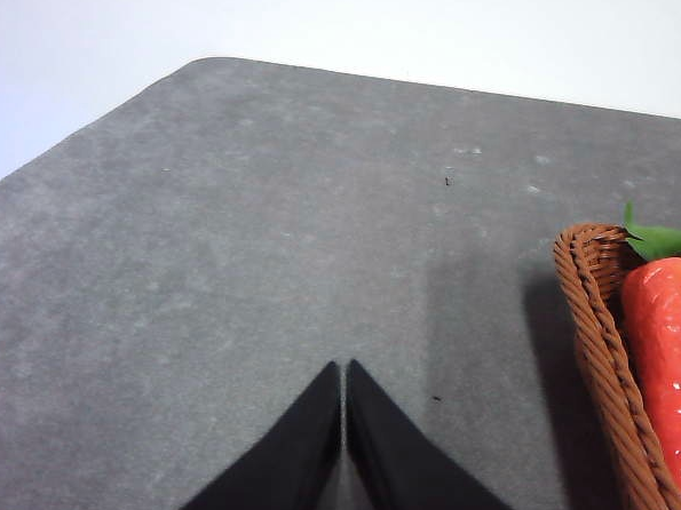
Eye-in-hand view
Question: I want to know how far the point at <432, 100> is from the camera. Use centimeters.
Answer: 66.5

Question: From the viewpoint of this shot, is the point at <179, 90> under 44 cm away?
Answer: no

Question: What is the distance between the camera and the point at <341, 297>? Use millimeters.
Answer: 330

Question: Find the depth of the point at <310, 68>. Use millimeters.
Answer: 731

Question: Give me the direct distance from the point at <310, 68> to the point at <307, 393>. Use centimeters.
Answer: 68.9

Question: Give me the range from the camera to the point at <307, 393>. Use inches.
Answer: 4.3

